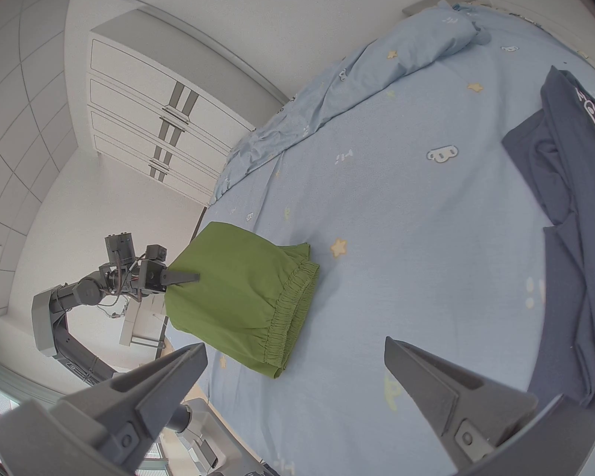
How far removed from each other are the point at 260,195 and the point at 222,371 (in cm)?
58.4

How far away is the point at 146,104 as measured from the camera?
108.2 centimetres

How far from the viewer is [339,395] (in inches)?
8.51

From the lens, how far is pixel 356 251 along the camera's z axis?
0.311 m

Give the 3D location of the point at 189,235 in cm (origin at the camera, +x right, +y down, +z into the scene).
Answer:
(-200.5, -7.6, 329.2)

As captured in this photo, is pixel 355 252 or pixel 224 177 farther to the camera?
pixel 224 177

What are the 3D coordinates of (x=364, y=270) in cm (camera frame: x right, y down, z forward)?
(10.3, 4.9, 28.5)

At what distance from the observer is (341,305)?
0.936 feet

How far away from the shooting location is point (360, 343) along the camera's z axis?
236 millimetres

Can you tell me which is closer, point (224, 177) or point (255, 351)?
point (255, 351)

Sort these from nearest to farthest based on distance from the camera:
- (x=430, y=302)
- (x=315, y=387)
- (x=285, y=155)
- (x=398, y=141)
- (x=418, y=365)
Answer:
(x=418, y=365) → (x=430, y=302) → (x=315, y=387) → (x=398, y=141) → (x=285, y=155)

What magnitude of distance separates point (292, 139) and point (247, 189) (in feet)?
0.986

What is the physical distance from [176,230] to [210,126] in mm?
2480

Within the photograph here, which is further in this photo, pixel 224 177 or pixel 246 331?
pixel 224 177

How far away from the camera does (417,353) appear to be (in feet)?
0.225

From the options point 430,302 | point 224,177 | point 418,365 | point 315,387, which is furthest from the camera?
point 224,177

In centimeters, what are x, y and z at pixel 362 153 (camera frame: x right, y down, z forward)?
(14.5, -18.9, 40.5)

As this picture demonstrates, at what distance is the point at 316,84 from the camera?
2.168ft

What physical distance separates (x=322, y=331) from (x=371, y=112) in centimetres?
53.1

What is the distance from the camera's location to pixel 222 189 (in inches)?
44.73

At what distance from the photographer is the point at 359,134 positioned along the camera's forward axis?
440mm

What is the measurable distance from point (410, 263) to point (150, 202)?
3732mm

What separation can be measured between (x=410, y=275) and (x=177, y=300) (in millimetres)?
368
